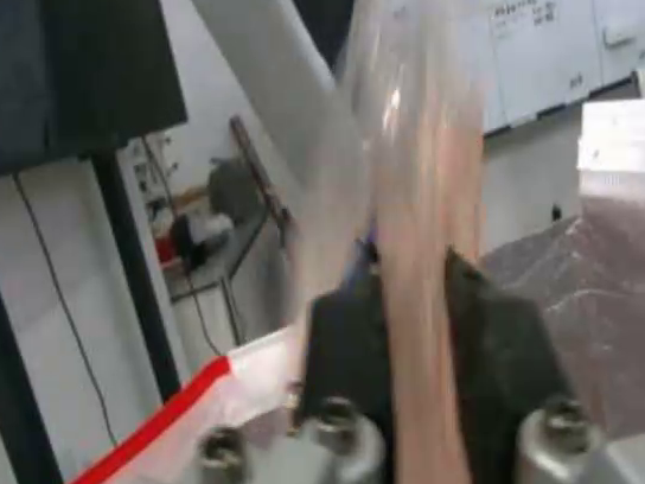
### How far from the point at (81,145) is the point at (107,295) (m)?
0.34 m.

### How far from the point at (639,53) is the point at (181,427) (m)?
2.91 m.

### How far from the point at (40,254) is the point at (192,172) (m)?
1.73 m.

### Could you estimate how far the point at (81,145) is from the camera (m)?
0.99 m.

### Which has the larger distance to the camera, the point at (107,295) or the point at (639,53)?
The point at (639,53).

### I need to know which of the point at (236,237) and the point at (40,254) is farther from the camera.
The point at (236,237).

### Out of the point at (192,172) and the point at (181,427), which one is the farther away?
The point at (192,172).

